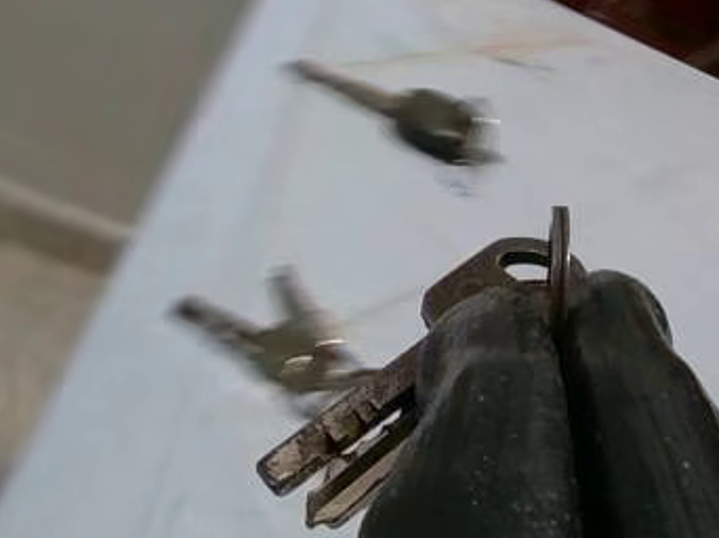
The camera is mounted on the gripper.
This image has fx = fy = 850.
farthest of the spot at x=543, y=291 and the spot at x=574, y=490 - The spot at x=543, y=291.
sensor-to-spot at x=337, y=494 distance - 98 millimeters.
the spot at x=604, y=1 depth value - 860 millimeters.
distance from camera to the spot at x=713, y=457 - 64 millimeters.
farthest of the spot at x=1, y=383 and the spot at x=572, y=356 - The spot at x=1, y=383.
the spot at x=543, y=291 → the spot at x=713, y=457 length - 38 millimeters.
